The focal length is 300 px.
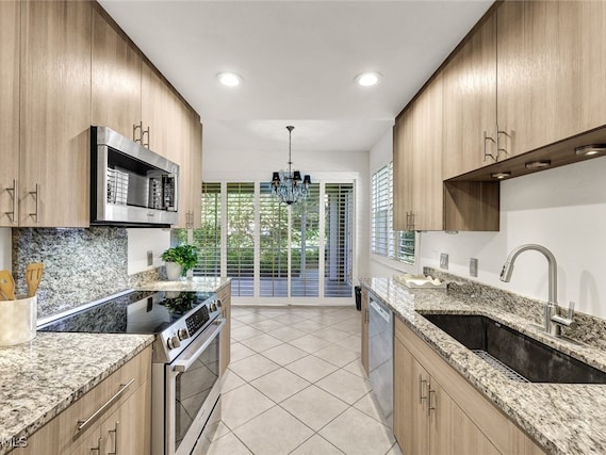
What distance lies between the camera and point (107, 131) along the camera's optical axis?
139 cm

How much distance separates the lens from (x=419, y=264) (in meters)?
3.11

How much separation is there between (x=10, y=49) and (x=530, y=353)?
7.85ft

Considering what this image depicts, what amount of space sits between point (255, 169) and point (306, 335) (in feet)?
9.25

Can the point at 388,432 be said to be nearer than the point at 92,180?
No

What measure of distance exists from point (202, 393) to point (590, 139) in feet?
6.99

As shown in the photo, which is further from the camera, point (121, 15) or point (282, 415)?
point (282, 415)

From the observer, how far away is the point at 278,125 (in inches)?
153

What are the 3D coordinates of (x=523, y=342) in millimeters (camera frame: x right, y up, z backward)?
(1043, -545, -1460)

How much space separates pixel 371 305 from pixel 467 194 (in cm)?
108

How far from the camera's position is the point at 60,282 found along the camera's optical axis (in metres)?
1.60

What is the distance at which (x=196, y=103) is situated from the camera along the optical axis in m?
2.54

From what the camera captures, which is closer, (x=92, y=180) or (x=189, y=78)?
(x=92, y=180)

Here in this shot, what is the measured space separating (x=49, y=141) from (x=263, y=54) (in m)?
1.22

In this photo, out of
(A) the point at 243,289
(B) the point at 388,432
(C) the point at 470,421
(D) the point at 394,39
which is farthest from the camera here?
(A) the point at 243,289

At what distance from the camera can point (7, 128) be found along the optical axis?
99cm

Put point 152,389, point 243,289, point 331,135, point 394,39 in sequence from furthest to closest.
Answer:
point 243,289 → point 331,135 → point 394,39 → point 152,389

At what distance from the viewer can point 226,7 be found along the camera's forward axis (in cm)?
144

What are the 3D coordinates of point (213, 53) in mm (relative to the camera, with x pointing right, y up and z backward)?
(-539, 1044, -1799)

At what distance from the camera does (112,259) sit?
2075 millimetres

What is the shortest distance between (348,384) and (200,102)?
8.95 feet

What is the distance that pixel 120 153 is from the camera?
1.51 metres

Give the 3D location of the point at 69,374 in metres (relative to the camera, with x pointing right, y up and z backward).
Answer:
(-0.75, -0.47, -0.95)
